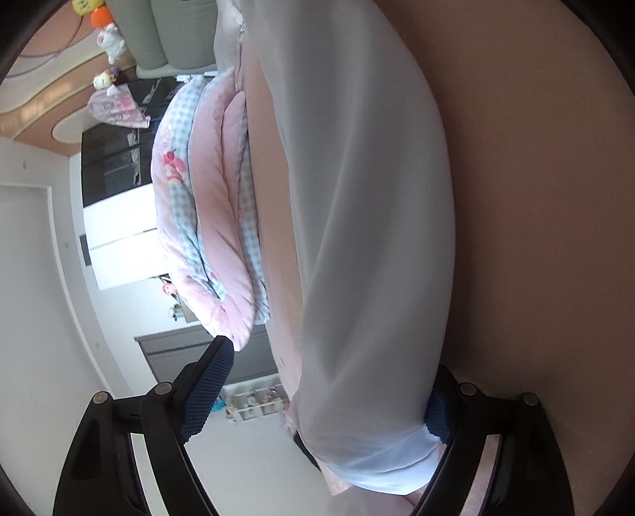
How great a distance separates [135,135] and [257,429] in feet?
10.007

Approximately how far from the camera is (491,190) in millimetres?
58

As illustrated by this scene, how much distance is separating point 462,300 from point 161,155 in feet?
2.740

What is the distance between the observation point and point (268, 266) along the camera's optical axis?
2.305 ft

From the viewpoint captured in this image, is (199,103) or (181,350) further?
(181,350)

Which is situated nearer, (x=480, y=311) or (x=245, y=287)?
(x=480, y=311)

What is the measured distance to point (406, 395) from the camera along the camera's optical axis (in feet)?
0.254

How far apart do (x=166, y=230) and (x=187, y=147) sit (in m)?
0.277

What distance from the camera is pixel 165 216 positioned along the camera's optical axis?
0.669m

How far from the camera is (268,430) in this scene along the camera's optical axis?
6.847 feet

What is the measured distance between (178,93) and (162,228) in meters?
0.468

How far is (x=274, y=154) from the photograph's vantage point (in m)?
0.356

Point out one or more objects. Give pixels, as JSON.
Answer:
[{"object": "pink bed sheet", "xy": [524, 206]}, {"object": "long pale grey-blue garment", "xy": [369, 222]}]

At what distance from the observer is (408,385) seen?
0.077 m

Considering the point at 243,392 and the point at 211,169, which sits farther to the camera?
the point at 243,392

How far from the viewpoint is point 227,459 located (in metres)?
1.706

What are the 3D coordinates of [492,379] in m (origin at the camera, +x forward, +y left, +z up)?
(0.069, -0.068, -0.041)

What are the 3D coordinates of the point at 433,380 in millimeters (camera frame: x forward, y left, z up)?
(75, -43, -40)
